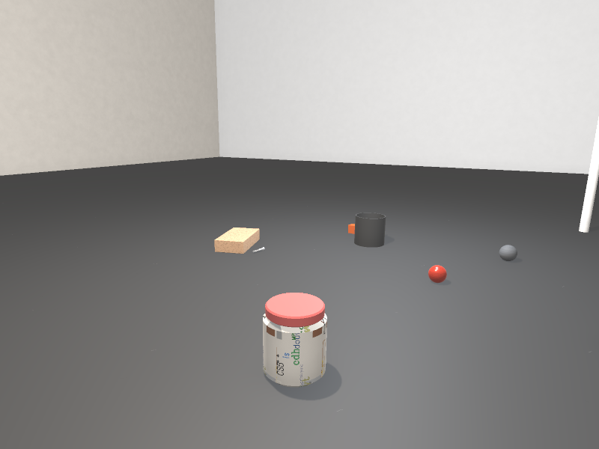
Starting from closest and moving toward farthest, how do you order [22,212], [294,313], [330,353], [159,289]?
1. [294,313]
2. [330,353]
3. [159,289]
4. [22,212]

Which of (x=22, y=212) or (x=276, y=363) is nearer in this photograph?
(x=276, y=363)

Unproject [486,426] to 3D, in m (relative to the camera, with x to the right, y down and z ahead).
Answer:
(0.216, 0.233, 0.463)

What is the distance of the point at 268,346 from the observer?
1.727 ft

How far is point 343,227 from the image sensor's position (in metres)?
1.41

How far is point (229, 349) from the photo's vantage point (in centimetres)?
61.7

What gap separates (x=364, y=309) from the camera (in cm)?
76.2

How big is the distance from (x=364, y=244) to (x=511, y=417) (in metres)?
0.72

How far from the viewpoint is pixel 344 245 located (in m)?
1.19

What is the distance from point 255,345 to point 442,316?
348 millimetres

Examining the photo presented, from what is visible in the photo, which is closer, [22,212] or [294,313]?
[294,313]

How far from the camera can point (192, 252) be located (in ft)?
3.61

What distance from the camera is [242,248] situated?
1091mm

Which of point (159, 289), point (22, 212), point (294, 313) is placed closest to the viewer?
point (294, 313)

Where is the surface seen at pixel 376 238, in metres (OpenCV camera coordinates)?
(0.223, 0.040, 1.164)

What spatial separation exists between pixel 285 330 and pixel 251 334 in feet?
0.58

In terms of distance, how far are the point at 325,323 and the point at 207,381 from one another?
17.7cm

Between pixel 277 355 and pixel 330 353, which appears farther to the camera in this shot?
pixel 330 353

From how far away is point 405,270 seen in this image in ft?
3.21

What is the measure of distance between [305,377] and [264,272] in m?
0.45

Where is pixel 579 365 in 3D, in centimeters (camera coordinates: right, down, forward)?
(40.8, 20.6, 58.6)

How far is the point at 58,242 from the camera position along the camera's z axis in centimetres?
118.0

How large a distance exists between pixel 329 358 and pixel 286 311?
0.431ft
